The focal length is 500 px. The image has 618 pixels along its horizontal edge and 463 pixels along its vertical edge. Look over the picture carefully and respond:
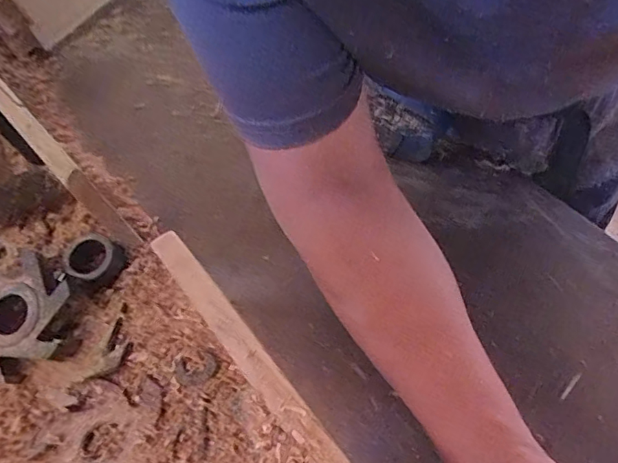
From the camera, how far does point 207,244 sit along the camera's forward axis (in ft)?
1.714

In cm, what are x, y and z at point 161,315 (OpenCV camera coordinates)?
(-13.2, 8.0, 47.8)

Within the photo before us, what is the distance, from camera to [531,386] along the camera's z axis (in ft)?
1.313

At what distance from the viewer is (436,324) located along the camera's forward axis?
31.3 cm

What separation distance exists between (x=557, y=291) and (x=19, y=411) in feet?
1.583

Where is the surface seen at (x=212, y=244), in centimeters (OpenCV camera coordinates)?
(-9.3, 1.6, 52.1)

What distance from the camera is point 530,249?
18.29 inches

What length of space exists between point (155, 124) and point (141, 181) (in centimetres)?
8.4

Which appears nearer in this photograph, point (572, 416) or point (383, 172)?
point (383, 172)

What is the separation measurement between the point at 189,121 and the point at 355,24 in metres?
0.375

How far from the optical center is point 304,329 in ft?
1.511

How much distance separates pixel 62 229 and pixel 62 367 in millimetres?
144

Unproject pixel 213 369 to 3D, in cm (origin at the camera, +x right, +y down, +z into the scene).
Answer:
(-8.1, 12.1, 44.1)

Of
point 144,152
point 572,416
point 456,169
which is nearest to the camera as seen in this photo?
point 572,416

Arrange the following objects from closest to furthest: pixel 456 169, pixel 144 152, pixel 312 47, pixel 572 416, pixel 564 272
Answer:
1. pixel 312 47
2. pixel 572 416
3. pixel 564 272
4. pixel 456 169
5. pixel 144 152

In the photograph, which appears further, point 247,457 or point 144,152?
point 144,152

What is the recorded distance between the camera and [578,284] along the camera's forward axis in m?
0.434

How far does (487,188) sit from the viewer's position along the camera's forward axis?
508 mm

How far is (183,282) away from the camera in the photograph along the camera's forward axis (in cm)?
36.0

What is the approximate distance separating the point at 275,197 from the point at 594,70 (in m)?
0.222

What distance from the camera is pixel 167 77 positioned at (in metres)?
0.660

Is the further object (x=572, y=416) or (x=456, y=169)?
(x=456, y=169)

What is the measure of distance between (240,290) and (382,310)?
204 mm
